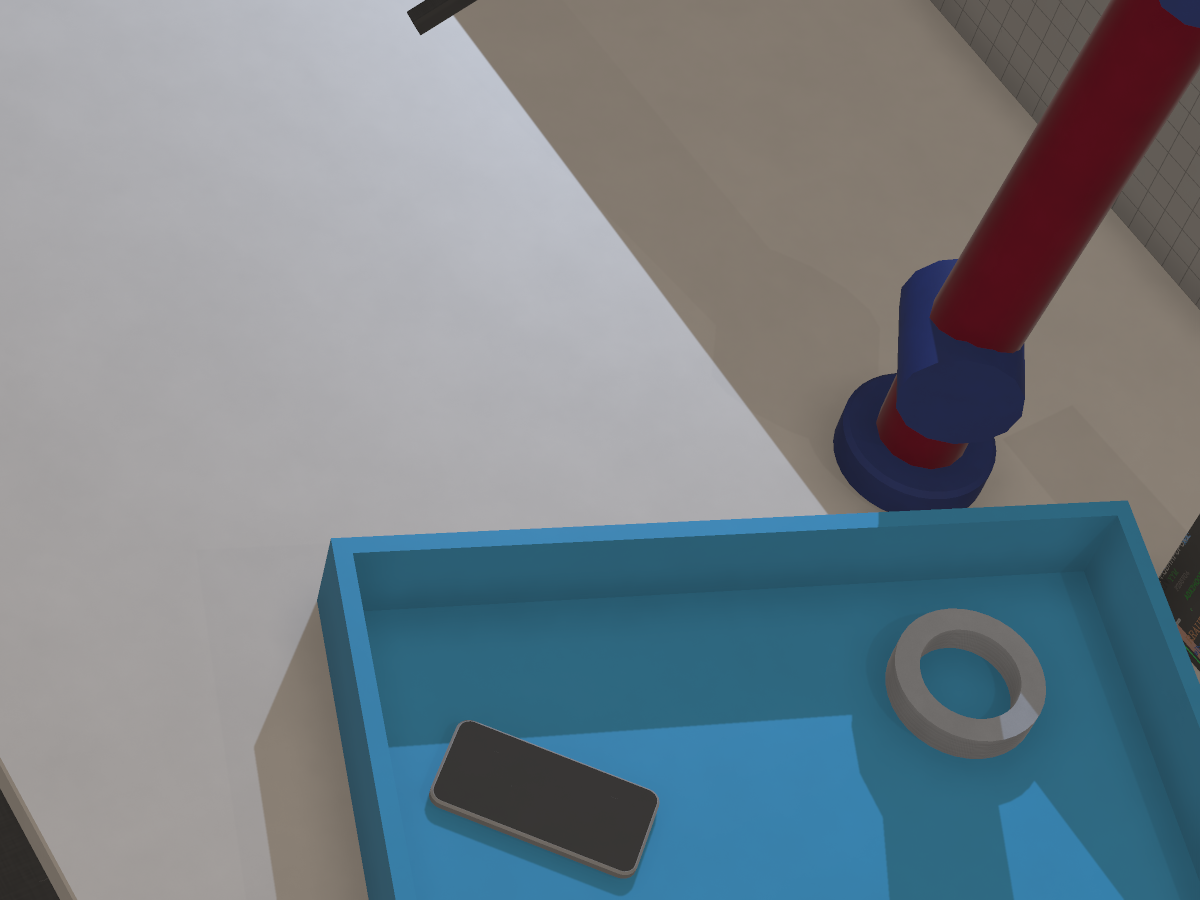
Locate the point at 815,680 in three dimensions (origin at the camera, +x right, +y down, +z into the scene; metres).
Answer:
(0.154, 0.165, 1.928)

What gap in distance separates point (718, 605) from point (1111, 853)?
12.90 inches

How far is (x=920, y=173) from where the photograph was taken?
7.474ft

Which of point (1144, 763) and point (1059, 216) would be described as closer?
point (1059, 216)

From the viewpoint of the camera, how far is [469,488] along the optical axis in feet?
6.471

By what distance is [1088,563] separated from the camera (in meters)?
2.035

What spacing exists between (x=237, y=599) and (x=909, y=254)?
0.668m

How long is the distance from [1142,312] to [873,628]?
43.8 centimetres

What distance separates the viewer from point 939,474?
2.029 meters

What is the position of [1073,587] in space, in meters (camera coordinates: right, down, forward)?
(0.357, 0.104, 2.031)

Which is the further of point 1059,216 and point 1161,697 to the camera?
point 1161,697

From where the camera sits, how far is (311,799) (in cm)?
178.6

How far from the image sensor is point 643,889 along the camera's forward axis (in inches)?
70.61

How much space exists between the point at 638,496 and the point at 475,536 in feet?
0.619

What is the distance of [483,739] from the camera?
1829 millimetres

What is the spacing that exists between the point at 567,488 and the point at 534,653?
0.154 meters

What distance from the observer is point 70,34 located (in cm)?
217.0

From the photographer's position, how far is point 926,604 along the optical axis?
199.1 cm

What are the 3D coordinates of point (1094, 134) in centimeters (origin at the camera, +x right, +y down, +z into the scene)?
(32.2, -20.6, 175.6)

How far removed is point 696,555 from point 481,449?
193 millimetres
